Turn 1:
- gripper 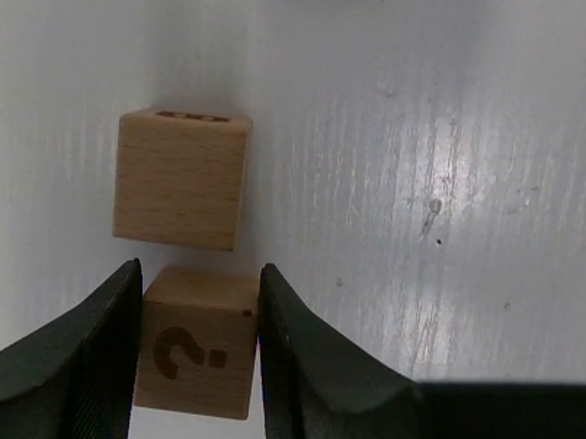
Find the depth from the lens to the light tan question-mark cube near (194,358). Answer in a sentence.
The scene depth at the light tan question-mark cube near (194,358) is 134mm.
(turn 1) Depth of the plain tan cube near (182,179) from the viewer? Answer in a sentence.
The camera's distance to the plain tan cube near (182,179) comes out to 133mm.
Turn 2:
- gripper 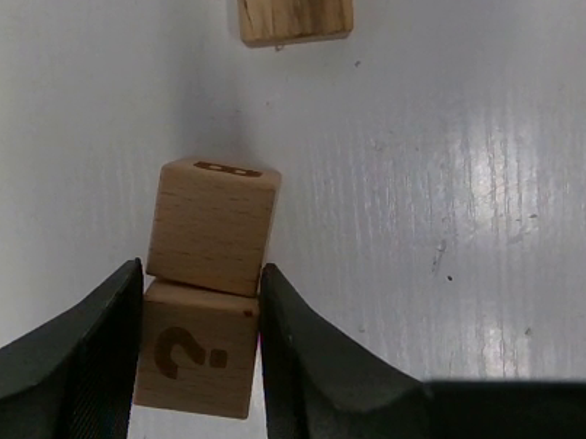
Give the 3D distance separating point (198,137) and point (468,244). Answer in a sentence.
The direct distance between point (198,137) and point (468,244) works out to 85mm.
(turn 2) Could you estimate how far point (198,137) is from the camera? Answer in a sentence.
Measured from the camera, point (198,137) is 168mm away.
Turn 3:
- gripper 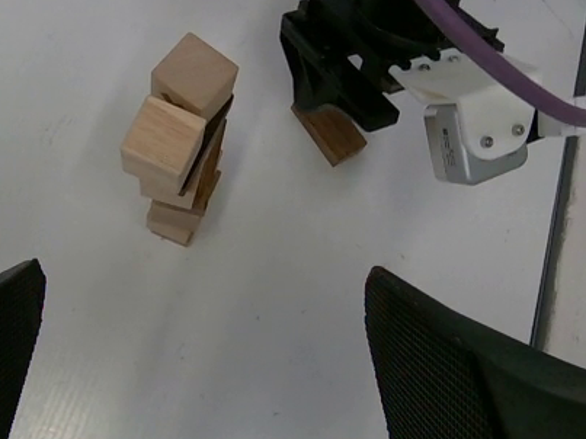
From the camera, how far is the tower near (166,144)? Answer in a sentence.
The tower near (166,144) sits 247mm from the camera.
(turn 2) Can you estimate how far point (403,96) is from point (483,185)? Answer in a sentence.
In the real scene, point (483,185) and point (403,96) are separated by 34mm, point to point.
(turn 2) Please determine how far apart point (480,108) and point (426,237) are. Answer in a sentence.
The estimated distance from point (426,237) to point (480,108) is 39mm.
